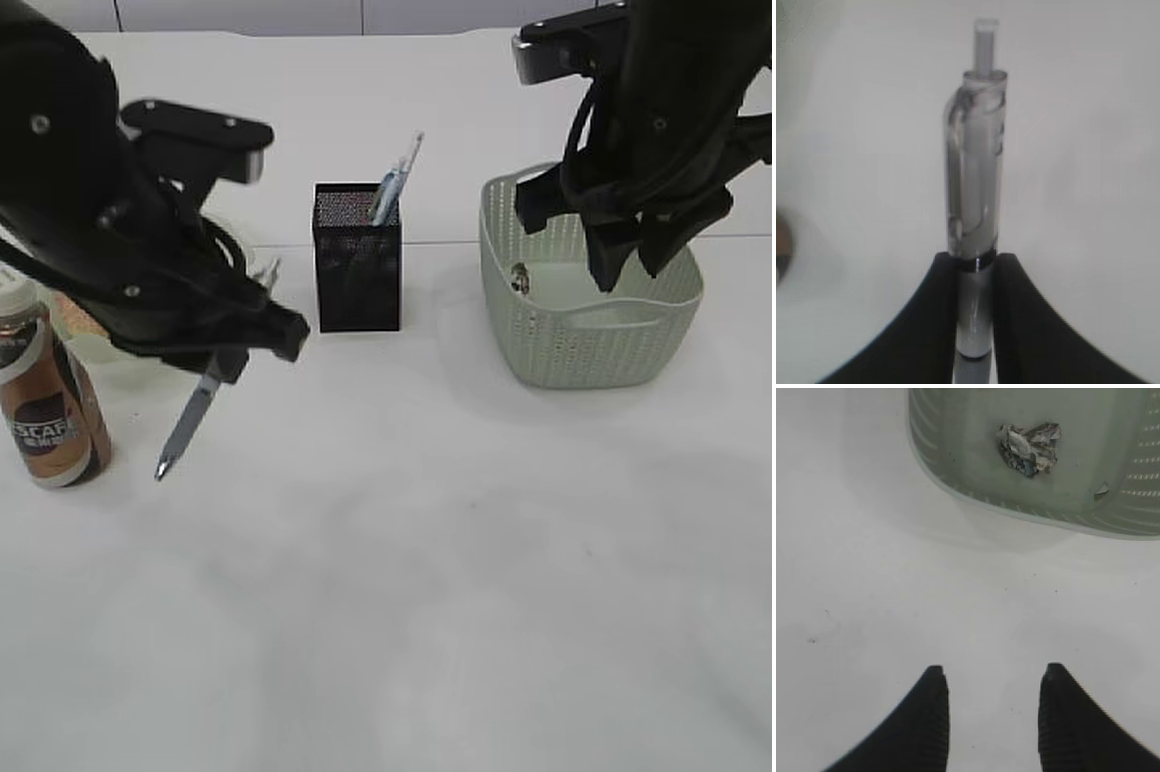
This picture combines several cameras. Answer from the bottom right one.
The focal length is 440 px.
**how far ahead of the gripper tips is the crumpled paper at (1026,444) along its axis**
0.152 m

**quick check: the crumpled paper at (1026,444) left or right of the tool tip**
right

